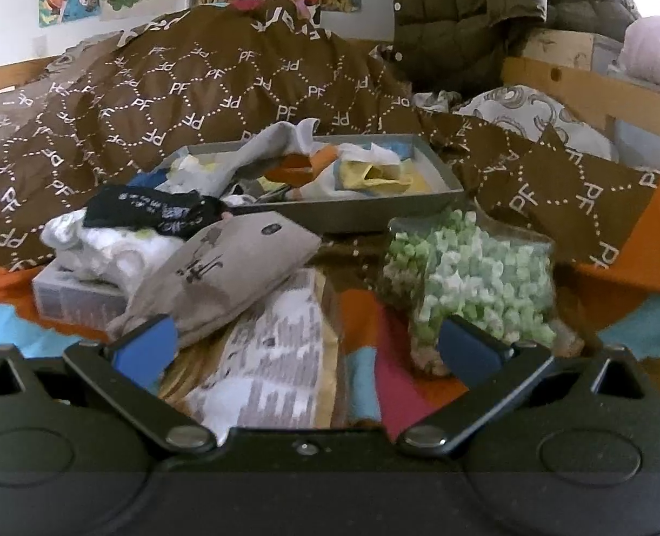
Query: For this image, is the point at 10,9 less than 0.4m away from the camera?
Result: No.
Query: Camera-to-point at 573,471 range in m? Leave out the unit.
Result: 0.046
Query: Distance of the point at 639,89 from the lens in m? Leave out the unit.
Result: 0.373
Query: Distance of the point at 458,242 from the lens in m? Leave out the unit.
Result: 0.289
